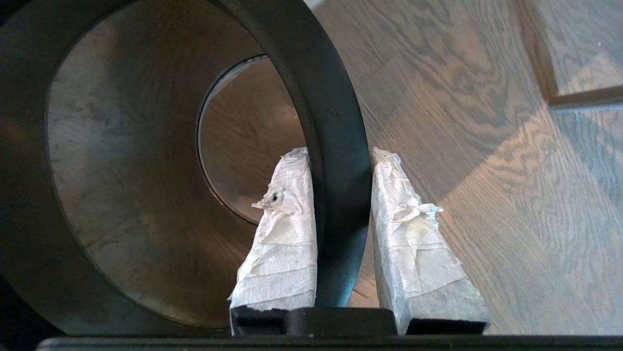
Pixel (335, 20) is at a depth of 49 cm.
From where the picture was taken, pixel (412, 38) is about 51 cm away.
The vector from pixel (512, 206) to pixel (511, 272) has a length of 12 cm.
The camera is separated from pixel (512, 206) by 56 cm.
The estimated depth of pixel (511, 272) from the camera is 57 cm.
Along the camera's viewing axis, pixel (481, 157) is 55 cm out.
Pixel (491, 69) lies at roughly 55 cm from the camera.
